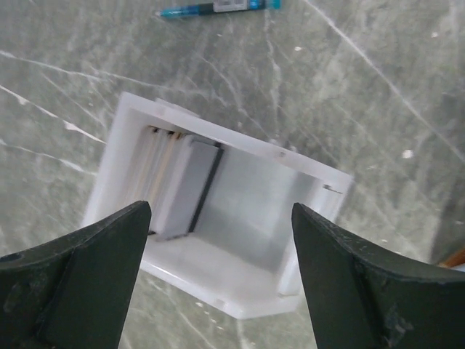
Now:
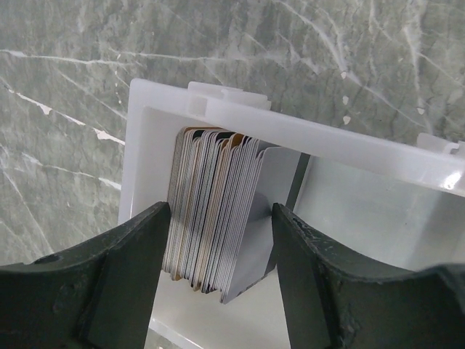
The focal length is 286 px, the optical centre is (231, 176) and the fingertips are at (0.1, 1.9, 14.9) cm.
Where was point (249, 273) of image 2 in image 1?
[176, 227]
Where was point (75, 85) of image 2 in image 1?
[55, 86]
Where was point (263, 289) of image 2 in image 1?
[187, 241]
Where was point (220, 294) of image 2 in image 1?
[156, 236]
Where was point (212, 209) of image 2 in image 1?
[159, 176]
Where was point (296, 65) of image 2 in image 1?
[214, 100]
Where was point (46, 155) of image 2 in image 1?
[13, 137]
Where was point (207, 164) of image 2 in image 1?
[159, 148]
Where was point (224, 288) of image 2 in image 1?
[159, 231]
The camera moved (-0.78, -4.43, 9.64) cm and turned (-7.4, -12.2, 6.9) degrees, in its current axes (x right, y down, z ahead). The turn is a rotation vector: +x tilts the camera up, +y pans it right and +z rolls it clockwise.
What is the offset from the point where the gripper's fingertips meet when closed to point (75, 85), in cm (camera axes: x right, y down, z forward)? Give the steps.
Same point in image 1: (55, 86)
Lens distortion: small
Corrected for the turn = (55, 86) rotated by (7.4, 12.2, -6.9) degrees = (114, 73)
Disparity in x = 114 - 75 = 39 px
Pixels from centre = 114 - 231 = -117 px
Depth = (focal length × move right - pixels from centre × move ahead) / disparity = (286 × (-0.78) - (-117) × 9.64) / 39 = (-223.08 - (-1127.88)) / 39 = 904.8 / 39 = 23.2 cm
Right of the camera ≈ -12.8 cm
Down from the camera ≈ -7.5 cm
From the fingertips = (right, down, depth) - fingertips = (-12.8, -7.5, 23.2) - (0.1, 1.9, 14.9) = (-12.9, -9.4, 8.3) cm
Between the fingers? no
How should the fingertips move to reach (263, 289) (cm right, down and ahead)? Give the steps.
Same point in image 1: (187, 241)
Lens distortion: small
Corrected for the turn = (187, 241) rotated by (7.4, 12.2, -6.9) degrees = (254, 204)
Disparity in y = 204 - 289 = -85 px
Pixels from centre = 204 - 176 = 28 px
Depth = (focal length × move down - pixels from centre × move ahead) / disparity = (286 × (-4.43) - 28 × 9.64) / (-85) = (-1266.98 - 269.92) / (-85) = -1536.9 / (-85) = 18.1 cm
Right of the camera = (x - centre x) × depth / focal length = (263 - 231) × 18.1 / 286 = 2.0 cm
Down from the camera = (y - centre y) × depth / focal length = (289 - 176) × 18.1 / 286 = 7.2 cm
From the fingertips = (right, down, depth) - fingertips = (2.0, 7.2, 18.1) - (0.1, 1.9, 14.9) = (1.9, 5.3, 3.2) cm
Between the fingers? no
